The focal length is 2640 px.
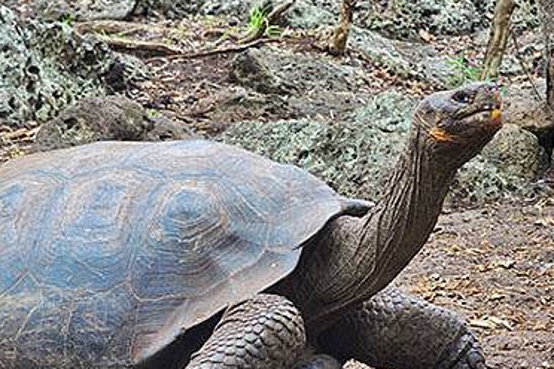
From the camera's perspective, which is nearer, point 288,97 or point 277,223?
point 277,223

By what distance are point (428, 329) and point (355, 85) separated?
440 inches

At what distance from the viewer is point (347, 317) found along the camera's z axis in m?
7.64

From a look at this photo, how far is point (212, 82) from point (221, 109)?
1.63 meters

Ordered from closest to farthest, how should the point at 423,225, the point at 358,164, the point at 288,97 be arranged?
the point at 423,225 → the point at 358,164 → the point at 288,97

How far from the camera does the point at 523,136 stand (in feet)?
47.1

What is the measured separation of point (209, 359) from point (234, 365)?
67 millimetres

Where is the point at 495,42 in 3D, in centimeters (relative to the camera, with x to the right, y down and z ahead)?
(138, -90, 1673)

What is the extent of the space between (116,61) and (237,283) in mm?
11290

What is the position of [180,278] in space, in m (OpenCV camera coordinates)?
(-0.26, 0.25, 7.01)

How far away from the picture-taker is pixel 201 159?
7597mm

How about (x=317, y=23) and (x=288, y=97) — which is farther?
(x=317, y=23)

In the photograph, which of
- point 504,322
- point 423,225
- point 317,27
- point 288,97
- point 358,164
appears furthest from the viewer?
point 317,27

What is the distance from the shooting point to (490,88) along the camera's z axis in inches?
234

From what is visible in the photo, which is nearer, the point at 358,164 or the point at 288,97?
the point at 358,164

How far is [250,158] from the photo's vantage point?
7735 millimetres

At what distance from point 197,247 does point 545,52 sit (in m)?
7.71

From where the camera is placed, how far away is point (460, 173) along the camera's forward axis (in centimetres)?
1382

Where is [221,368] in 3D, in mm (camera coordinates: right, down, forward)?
(-140, 462, 6621)

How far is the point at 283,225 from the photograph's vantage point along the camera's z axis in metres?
7.21

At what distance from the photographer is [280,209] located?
7.32m

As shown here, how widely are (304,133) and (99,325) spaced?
711cm

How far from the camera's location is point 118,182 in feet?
24.4
